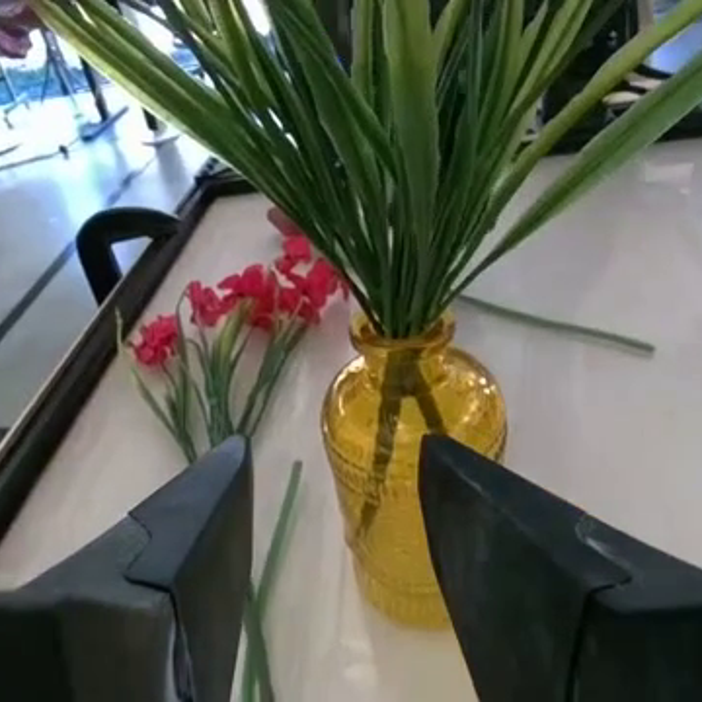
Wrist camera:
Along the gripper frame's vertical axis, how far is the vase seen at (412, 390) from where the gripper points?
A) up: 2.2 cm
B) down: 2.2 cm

B

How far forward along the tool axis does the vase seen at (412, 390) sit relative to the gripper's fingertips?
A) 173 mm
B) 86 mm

B

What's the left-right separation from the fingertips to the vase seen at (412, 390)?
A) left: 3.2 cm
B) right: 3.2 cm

B

